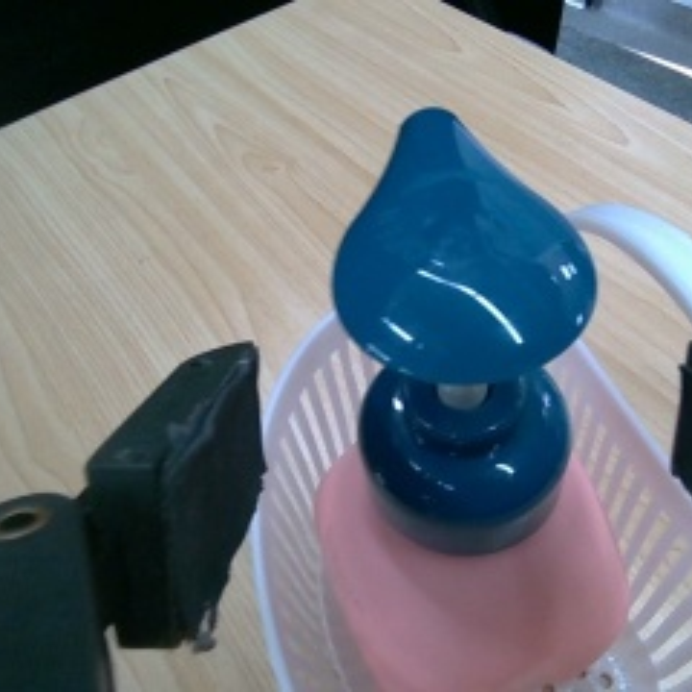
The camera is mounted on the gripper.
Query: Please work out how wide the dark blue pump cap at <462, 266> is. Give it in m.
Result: 0.027 metres wide.
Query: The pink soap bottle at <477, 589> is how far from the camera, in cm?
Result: The depth is 12.0 centimetres.
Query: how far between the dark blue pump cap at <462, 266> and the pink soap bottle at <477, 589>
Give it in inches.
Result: They're about 3.0 inches apart.
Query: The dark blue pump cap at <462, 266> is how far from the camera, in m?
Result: I'd estimate 0.068 metres.
